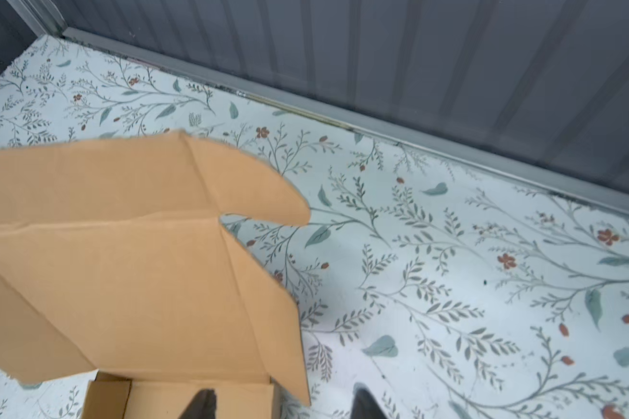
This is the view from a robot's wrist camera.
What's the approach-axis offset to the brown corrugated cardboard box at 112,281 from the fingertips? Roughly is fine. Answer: Around 9 centimeters
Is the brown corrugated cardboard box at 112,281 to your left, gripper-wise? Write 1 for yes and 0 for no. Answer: 1
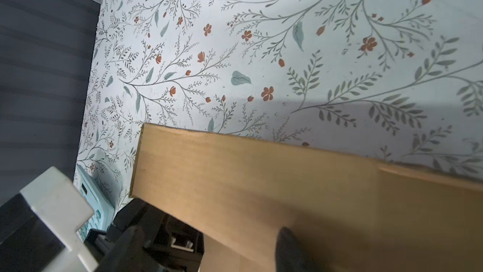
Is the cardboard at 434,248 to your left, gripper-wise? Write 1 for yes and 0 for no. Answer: 0
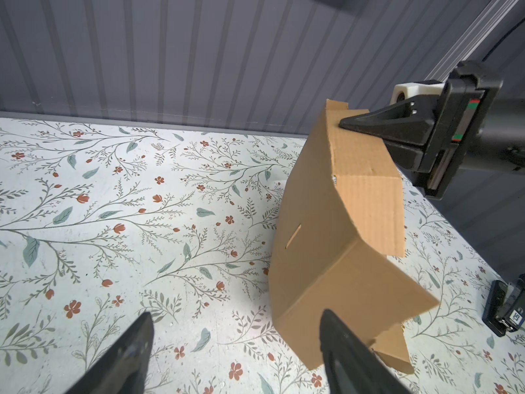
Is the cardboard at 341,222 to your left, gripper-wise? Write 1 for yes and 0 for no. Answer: 0
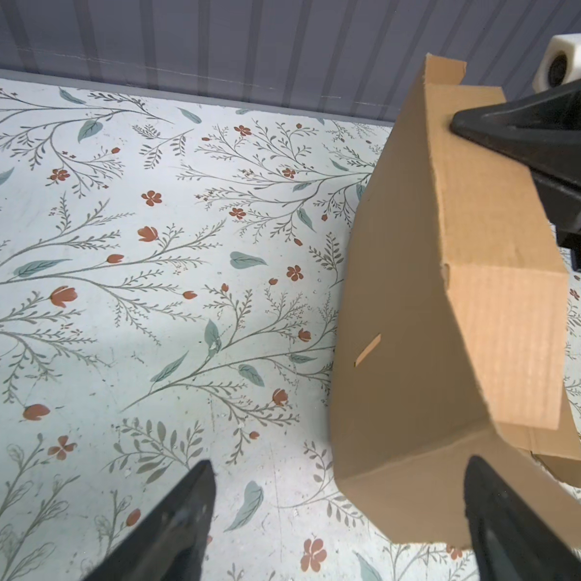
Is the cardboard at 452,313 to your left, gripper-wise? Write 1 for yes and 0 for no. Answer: 0
